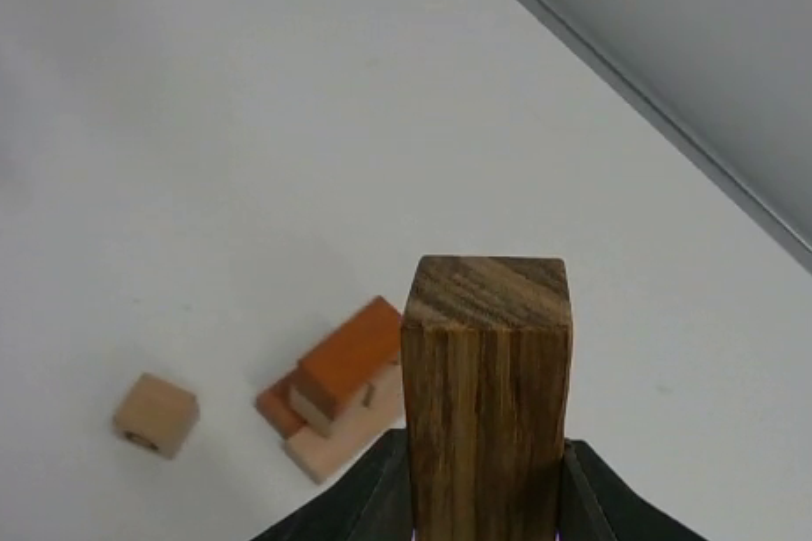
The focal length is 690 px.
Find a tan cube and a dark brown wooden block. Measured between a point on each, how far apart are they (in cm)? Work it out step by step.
Tan cube: at (155, 417), depth ≈ 34.6 cm
Dark brown wooden block: at (487, 320), depth ≈ 11.7 cm
Difference across the image ≈ 17.3 cm
Depth difference = 34.6 - 11.7 = 22.9 cm
Straight-line distance = sqrt(difference across the image^2 + depth difference^2) = sqrt(17.3^2 + 22.9^2) = 28.7 cm
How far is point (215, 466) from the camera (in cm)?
37.2
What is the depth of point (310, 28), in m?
0.53
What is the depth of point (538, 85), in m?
0.59
